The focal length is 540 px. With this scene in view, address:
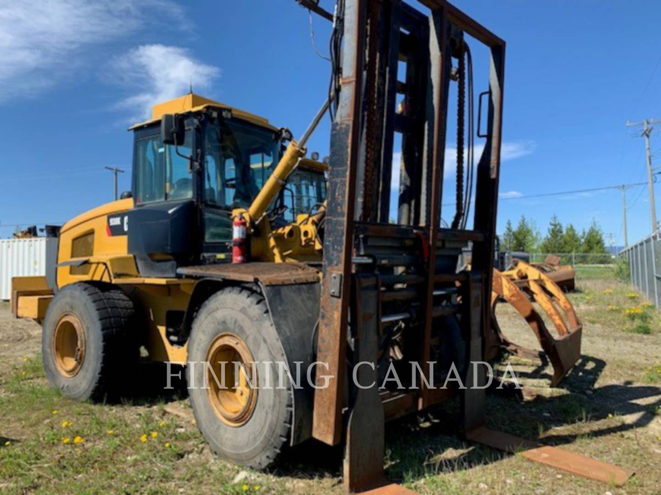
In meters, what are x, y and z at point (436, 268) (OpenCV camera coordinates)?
(0.86, 0.17, 4.39)

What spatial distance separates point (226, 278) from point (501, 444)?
2.48m

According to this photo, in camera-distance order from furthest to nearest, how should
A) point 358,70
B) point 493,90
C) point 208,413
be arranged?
point 493,90
point 208,413
point 358,70

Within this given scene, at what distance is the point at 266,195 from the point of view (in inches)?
190

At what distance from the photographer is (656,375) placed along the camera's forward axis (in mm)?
6477

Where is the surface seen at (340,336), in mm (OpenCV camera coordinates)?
(61, 553, 3359)

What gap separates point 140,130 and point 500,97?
368 cm

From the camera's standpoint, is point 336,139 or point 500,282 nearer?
point 336,139

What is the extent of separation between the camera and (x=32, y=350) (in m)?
8.81

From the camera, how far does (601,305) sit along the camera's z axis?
46.0 feet

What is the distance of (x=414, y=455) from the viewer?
13.0 ft

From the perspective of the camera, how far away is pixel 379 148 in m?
4.16

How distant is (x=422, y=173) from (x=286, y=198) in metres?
1.91

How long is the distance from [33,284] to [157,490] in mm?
5031

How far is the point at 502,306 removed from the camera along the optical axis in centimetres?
1433

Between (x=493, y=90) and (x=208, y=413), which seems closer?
(x=208, y=413)

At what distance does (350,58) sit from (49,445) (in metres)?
3.72

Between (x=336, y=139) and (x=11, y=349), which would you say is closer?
(x=336, y=139)

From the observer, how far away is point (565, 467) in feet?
12.3

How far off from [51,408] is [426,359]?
3692 mm

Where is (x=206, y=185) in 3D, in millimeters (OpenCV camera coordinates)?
(-1182, -590, 5160)

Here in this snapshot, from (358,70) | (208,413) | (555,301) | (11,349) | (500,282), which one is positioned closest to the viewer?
(358,70)

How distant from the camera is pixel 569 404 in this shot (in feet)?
17.2
